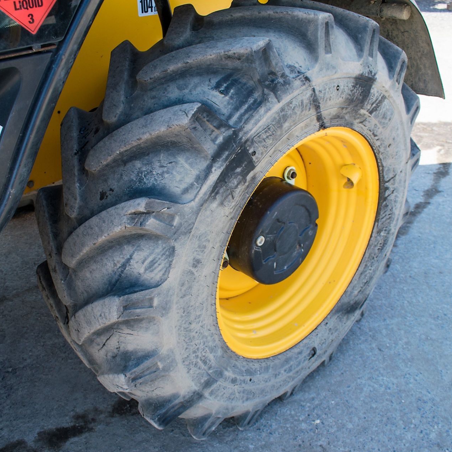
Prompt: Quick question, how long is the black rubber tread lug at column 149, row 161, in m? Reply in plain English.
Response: At its longest, the black rubber tread lug at column 149, row 161 measures roughly 0.31 m.

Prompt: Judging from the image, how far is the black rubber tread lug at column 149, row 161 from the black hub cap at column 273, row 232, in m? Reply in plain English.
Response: The distance separating the black rubber tread lug at column 149, row 161 and the black hub cap at column 273, row 232 is roughly 0.46 m.

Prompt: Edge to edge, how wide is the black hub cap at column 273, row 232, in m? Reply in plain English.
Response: The real width of the black hub cap at column 273, row 232 is roughly 0.23 m.

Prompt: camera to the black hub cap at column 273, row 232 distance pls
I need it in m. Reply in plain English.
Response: The estimated depth of the black hub cap at column 273, row 232 from the camera is 1.72 m.

